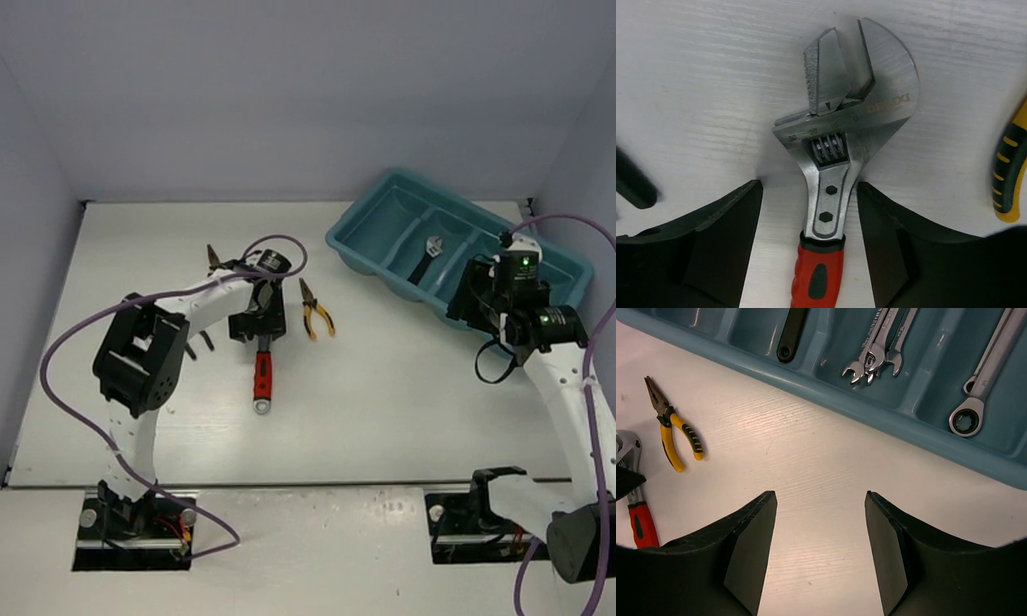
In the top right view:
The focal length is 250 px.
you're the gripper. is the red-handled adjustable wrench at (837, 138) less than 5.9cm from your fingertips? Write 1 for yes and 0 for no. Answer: 1
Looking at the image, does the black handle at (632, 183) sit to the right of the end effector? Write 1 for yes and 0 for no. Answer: 0
